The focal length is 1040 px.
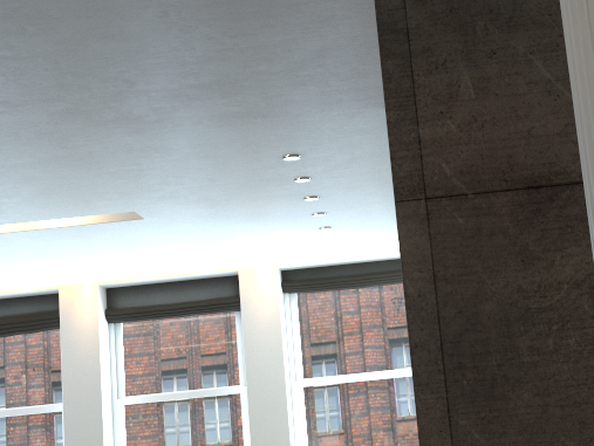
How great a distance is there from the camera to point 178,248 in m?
9.22

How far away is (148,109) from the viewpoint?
17.6 ft

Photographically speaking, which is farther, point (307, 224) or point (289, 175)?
point (307, 224)

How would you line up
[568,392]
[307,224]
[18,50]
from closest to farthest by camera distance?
[568,392]
[18,50]
[307,224]

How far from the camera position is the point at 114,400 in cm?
1090

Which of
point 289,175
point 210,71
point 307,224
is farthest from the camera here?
point 307,224

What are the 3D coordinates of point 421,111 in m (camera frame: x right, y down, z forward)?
(0.42, -0.38, 3.49)

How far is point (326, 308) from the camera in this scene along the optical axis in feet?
35.6

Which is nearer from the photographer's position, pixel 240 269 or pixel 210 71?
pixel 210 71

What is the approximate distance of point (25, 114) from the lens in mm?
5313

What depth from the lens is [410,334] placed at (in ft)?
11.0

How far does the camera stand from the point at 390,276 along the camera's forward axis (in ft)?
35.1

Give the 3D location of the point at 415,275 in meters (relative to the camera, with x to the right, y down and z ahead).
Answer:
(0.39, 0.17, 3.39)

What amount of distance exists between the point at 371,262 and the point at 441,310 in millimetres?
7466

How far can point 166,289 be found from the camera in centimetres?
1101

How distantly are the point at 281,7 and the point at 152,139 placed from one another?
1.89 m

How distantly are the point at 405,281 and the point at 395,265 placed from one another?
743 cm

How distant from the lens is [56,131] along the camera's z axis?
222 inches

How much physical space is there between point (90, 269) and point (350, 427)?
3036 mm

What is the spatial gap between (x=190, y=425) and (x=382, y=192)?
4218 mm

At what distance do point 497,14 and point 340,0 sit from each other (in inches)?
33.4

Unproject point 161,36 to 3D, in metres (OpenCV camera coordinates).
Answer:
(-0.57, -0.78, 4.43)

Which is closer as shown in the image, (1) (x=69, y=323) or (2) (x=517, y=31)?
(2) (x=517, y=31)
